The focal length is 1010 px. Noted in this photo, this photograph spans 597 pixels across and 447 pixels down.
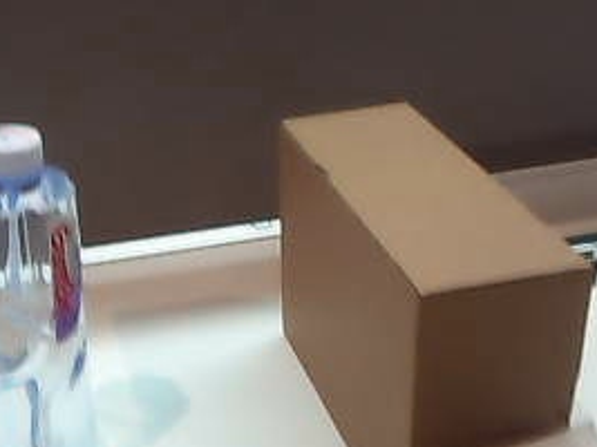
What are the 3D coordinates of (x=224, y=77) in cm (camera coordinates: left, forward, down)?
(5.9, 81.2, -11.6)

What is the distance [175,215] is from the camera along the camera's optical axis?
0.860m

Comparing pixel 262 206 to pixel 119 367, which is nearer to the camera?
pixel 119 367

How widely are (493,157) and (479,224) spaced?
40.1cm

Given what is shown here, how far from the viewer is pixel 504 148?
94.4cm

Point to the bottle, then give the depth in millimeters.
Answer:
[27, 327], 529 millimeters

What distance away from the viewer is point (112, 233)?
847mm

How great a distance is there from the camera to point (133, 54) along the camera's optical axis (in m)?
0.776

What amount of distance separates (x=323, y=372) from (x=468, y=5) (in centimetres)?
34.8

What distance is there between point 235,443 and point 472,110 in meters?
0.399

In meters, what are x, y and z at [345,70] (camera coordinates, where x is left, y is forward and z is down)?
(-0.037, 0.848, -0.124)

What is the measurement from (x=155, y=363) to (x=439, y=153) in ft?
0.840

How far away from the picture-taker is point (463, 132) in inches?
36.25

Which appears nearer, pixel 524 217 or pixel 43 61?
pixel 524 217

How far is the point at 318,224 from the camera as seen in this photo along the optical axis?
640 millimetres

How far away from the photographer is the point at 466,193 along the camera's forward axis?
59.0 cm

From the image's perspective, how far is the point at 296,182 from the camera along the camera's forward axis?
2.201 feet

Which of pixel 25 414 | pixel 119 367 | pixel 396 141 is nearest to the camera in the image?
pixel 25 414
